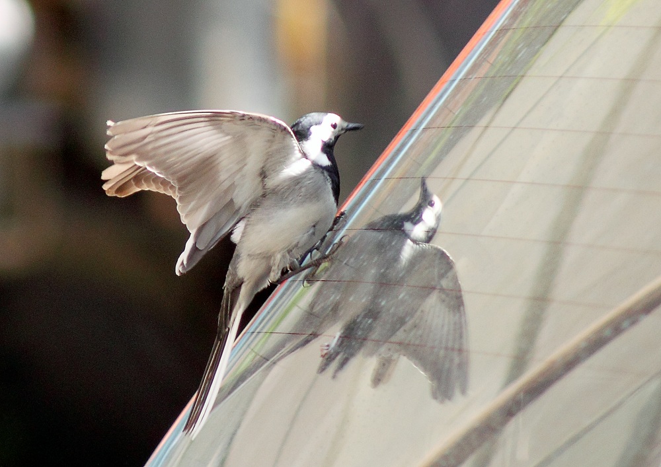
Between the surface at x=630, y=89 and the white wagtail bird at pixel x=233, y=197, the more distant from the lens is the white wagtail bird at pixel x=233, y=197.
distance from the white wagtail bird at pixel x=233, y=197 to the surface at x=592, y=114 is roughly 21.5 cm
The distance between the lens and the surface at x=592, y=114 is 40.1 cm.
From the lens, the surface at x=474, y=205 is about 40.6 cm away.
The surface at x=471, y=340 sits 38.8 cm from the camera.
